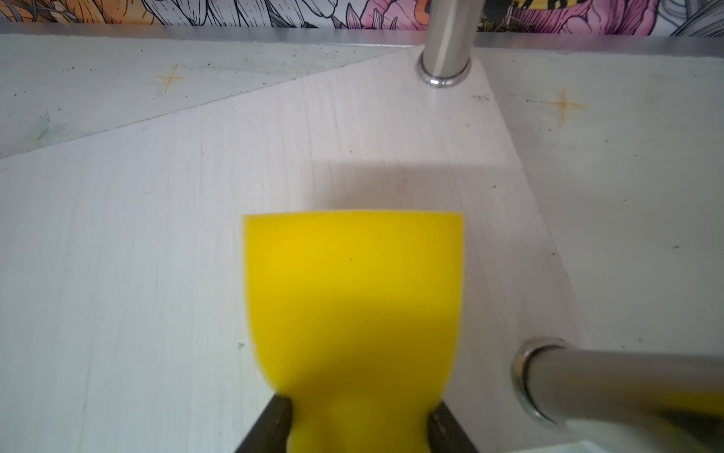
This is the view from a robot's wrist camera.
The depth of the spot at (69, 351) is 13.3 centimeters.
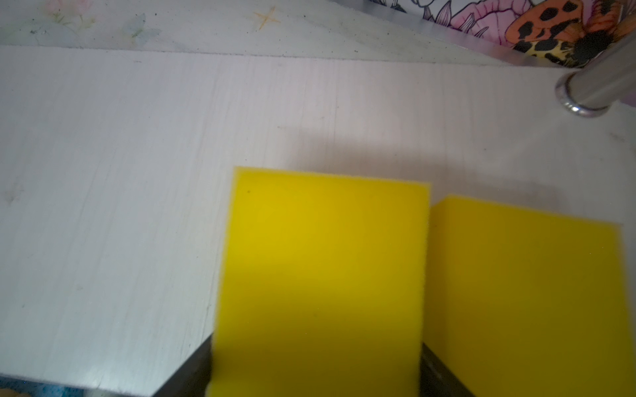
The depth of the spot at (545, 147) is 13.2 centimeters.
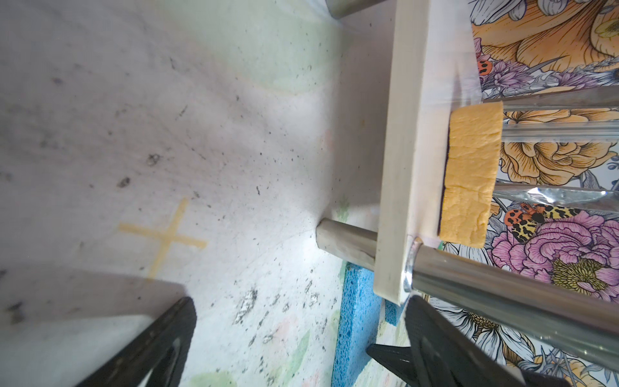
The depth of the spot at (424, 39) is 10.0 centimeters.
